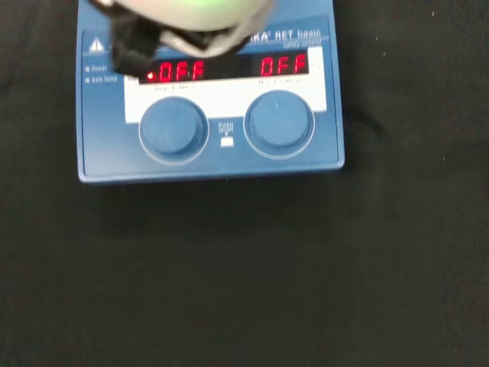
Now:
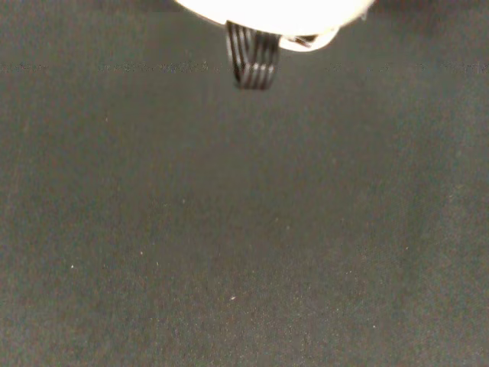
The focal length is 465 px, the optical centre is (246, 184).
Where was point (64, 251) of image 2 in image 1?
out of view
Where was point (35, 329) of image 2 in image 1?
out of view
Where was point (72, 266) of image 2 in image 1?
out of view
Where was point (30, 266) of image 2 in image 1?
out of view
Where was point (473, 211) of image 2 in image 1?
out of view
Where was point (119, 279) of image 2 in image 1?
out of view
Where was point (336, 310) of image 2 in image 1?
out of view
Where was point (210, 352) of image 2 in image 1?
out of view
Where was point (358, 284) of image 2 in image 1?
out of view
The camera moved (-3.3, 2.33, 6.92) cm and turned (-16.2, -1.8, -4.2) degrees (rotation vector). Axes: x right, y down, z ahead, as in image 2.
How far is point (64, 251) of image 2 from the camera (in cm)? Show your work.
Same point in image 1: out of view, so can't triangulate
Estimated depth ≈ 21.9 cm
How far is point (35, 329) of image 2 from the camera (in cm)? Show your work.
Same point in image 1: out of view, so can't triangulate
Estimated depth ≈ 21.3 cm
